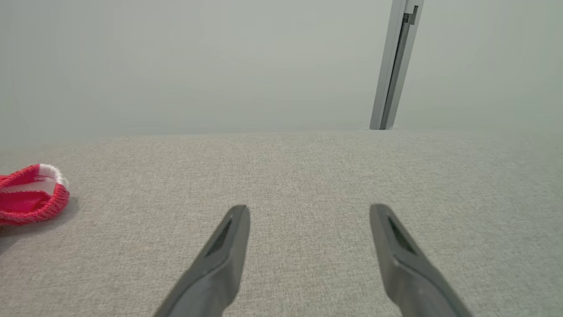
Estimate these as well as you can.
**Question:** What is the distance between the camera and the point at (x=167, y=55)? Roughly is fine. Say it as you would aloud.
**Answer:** fifty-seven centimetres

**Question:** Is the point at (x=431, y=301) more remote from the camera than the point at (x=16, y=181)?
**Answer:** no

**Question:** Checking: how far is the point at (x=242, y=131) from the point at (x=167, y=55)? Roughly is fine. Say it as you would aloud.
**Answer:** twenty centimetres

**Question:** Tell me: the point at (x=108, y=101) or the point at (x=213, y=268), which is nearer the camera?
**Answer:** the point at (x=213, y=268)

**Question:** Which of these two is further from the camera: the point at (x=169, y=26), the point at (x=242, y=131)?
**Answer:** the point at (x=242, y=131)

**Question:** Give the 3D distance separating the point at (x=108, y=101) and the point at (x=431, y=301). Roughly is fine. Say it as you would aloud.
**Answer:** sixty-six centimetres

